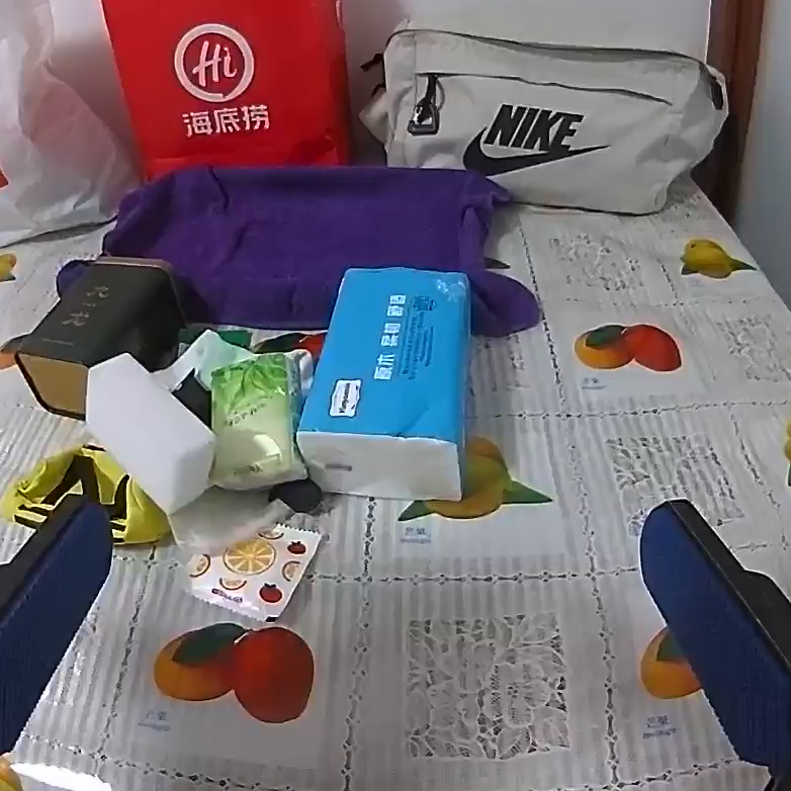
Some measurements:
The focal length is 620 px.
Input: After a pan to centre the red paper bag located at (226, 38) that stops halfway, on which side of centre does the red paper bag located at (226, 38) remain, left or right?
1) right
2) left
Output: 2)
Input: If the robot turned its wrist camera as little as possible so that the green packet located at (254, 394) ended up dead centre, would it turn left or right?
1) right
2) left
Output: 2)
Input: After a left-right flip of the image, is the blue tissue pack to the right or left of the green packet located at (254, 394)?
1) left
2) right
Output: 1)
